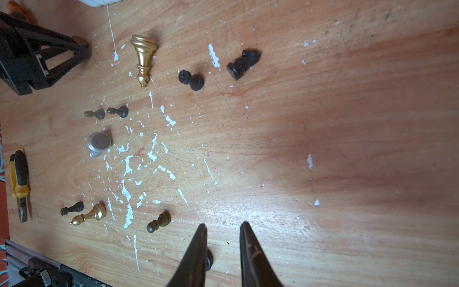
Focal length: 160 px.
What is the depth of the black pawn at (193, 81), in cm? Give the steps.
Real size ≈ 2.8 cm
Edges: (178, 77), (203, 84)
Apparent size = √((203 - 178)² + (84 - 77)²) = 26 px
Distance from the camera = focal length · real size / apparent size = 160 · 2.8 / 26 = 17.2 cm
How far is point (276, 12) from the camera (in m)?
0.151
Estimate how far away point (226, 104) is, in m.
0.174
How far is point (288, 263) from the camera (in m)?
0.152
